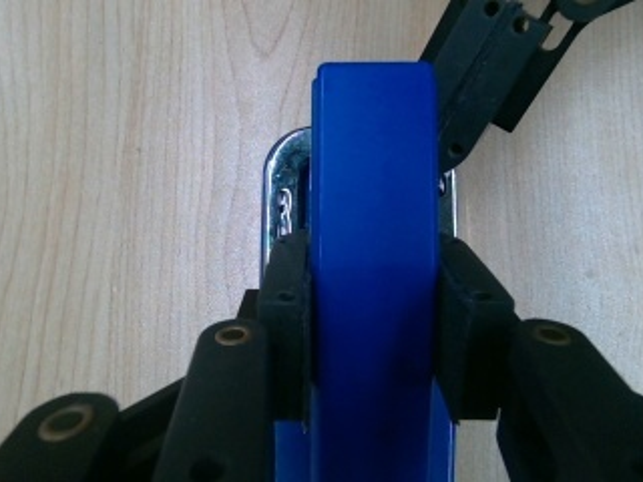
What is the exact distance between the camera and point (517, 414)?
63mm

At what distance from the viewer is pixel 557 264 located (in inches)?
5.26

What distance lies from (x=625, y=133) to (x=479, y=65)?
8.1 cm

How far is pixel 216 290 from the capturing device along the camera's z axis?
0.440 ft

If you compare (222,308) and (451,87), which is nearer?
(451,87)

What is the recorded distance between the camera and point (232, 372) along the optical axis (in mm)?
58

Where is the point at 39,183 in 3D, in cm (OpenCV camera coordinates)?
(-9.1, -1.8, 13.9)

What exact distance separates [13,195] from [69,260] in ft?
0.094

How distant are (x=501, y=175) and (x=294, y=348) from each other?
0.100 metres

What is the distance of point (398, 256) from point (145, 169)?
3.95 inches

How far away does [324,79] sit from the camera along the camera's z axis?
0.239 ft

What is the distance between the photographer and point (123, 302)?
0.134 m

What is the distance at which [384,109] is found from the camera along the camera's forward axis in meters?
0.072

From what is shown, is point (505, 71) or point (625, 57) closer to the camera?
point (505, 71)

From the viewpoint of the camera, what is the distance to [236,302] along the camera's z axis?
0.134 meters

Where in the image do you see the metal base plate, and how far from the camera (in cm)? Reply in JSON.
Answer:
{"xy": [282, 181], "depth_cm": 11.3}

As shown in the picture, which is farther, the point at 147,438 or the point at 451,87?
the point at 451,87

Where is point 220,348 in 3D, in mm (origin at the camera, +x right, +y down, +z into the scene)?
(-15, 16, 63)
